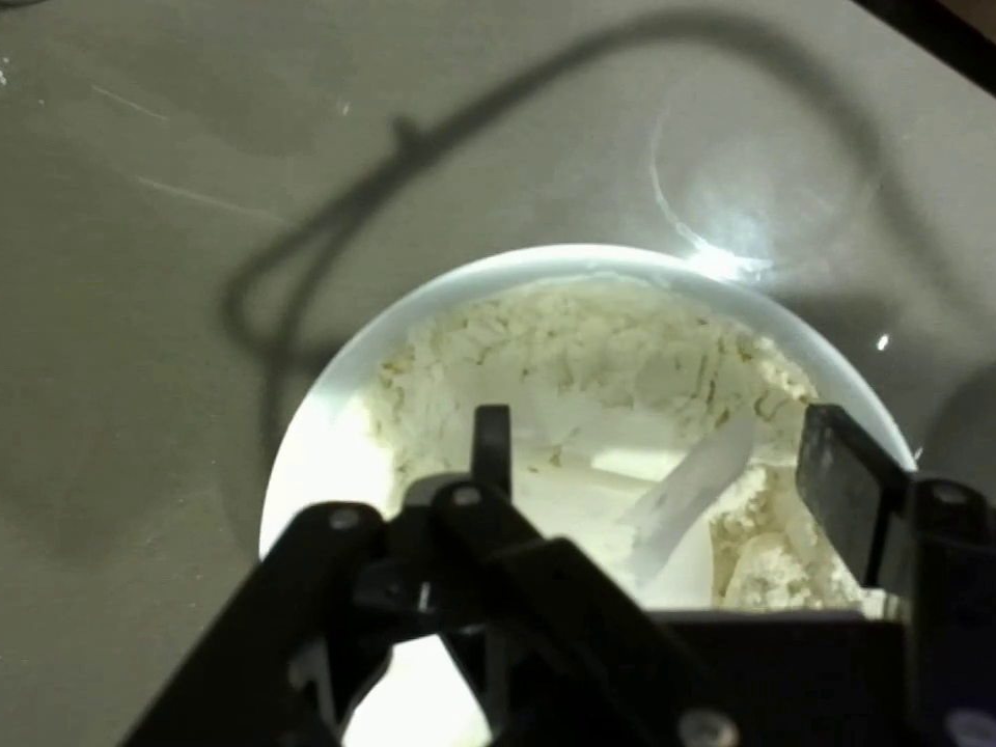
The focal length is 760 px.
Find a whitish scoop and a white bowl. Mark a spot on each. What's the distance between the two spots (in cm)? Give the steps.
Whitish scoop: pixel (693, 496), depth ≈ 18.7 cm
White bowl: pixel (340, 446), depth ≈ 19.0 cm
Offset in the image plane ≈ 8.8 cm
Depth offset = 19.0 - 18.7 = 0.3 cm
Distance = √(offset in the image plane² + depth offset²) = √(8.8² + 0.3²) = 8.8 cm
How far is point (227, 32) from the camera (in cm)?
26.5
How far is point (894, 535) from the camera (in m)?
0.127
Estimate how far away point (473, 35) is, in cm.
25.2
